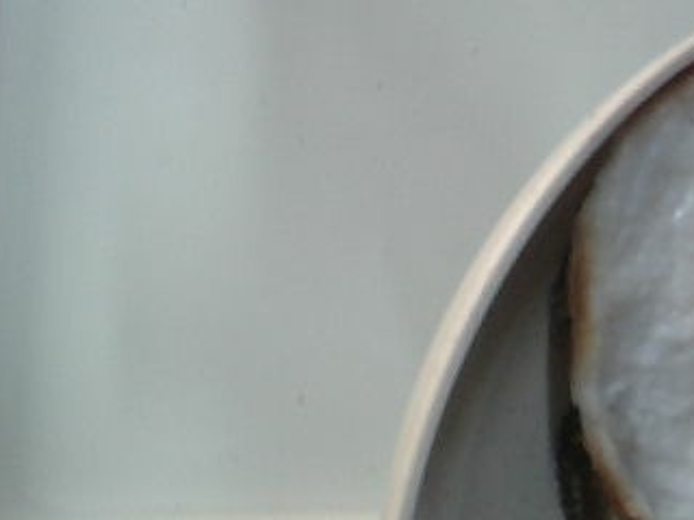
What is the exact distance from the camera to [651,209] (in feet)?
0.55

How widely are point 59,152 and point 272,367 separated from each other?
71mm

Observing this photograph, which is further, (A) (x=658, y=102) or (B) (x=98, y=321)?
(B) (x=98, y=321)

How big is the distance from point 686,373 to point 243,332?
0.346 feet

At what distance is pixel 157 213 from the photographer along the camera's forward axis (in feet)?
0.75

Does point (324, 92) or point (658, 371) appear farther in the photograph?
point (324, 92)

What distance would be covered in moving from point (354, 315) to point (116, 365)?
5.9 centimetres

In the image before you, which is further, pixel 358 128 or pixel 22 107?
pixel 358 128

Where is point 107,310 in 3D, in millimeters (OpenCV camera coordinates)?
(-55, 12, 227)

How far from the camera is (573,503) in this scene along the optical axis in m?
0.18

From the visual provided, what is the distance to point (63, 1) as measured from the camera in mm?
219

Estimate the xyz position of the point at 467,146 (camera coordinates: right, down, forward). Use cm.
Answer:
(3.0, -2.8, 25.1)

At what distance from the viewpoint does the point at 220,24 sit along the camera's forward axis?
23.0 centimetres

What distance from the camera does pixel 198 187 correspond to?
0.759ft

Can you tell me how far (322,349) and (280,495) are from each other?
1.45 inches

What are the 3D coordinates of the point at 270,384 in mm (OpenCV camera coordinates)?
(-19, 30, 241)

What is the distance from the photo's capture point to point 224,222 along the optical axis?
0.767 ft

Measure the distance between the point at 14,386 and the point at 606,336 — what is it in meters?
0.13

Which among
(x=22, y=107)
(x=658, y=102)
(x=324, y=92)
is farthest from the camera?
(x=324, y=92)

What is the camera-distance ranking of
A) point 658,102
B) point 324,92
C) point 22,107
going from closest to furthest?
point 658,102
point 22,107
point 324,92

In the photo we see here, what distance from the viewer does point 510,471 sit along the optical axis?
0.598ft

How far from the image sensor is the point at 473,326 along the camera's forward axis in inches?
6.38

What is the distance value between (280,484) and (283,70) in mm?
100
